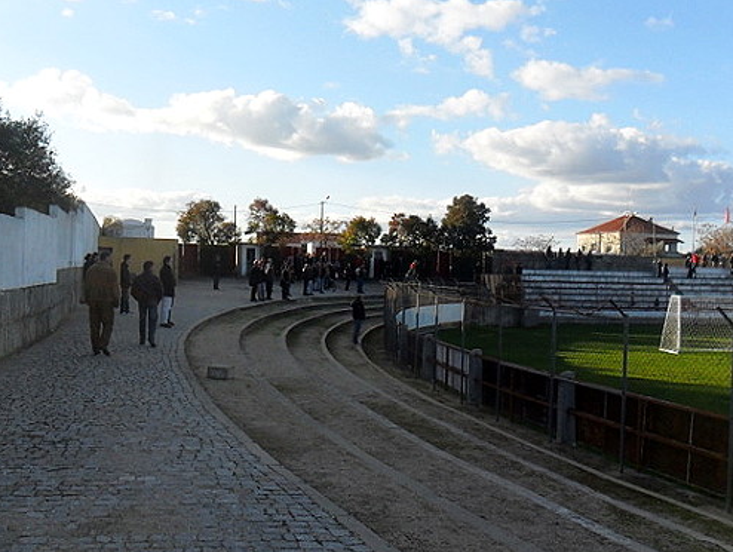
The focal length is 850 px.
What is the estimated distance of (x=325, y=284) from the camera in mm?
39389

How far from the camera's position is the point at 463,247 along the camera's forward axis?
2802 inches

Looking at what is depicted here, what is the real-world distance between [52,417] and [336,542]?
207 inches

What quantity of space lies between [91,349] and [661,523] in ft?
37.6

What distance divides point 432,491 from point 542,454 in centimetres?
369

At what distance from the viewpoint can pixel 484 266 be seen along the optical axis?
49686mm

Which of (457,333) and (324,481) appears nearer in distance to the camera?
(324,481)

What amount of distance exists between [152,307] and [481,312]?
15.8 m

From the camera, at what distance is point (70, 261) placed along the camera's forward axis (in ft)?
77.4

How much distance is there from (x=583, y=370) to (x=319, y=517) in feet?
46.3

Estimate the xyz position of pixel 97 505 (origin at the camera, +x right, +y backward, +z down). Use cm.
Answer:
(-216, -684, 184)

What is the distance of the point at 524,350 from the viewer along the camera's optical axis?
2406 centimetres

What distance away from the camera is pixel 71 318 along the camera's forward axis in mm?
21919

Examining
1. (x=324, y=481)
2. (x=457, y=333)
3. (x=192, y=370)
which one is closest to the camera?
(x=324, y=481)

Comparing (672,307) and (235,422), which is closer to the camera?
(235,422)

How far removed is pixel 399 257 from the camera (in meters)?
52.0

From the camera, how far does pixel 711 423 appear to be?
31.4 feet

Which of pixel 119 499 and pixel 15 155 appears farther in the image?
pixel 15 155

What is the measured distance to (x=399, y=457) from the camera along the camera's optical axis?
10430 millimetres

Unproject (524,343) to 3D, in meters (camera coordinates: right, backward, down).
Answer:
(4.92, -26.29, 2.10)

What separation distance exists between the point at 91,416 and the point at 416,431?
16.2ft

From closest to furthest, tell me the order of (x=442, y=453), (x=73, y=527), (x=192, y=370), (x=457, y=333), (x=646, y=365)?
(x=73, y=527), (x=442, y=453), (x=192, y=370), (x=646, y=365), (x=457, y=333)

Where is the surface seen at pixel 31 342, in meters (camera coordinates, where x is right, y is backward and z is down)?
(-6.37, -16.27, 1.26)
